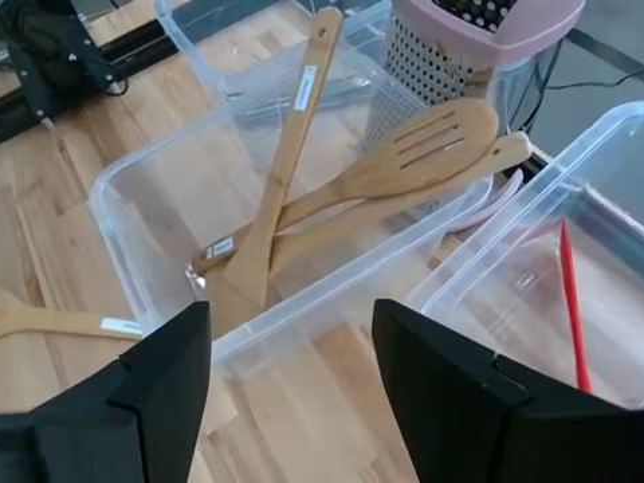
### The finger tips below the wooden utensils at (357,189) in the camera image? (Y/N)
Y

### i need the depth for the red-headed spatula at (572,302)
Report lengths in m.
0.361

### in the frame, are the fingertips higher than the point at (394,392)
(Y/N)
Y

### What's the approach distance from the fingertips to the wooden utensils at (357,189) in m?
0.229

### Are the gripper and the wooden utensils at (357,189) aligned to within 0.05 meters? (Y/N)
N

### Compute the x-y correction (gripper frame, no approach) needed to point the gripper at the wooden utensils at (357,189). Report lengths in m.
0.065 right, 0.024 down

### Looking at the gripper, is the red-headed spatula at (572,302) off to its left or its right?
right

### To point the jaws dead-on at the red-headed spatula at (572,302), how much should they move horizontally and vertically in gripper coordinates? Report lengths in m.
0.252 right, 0.119 down

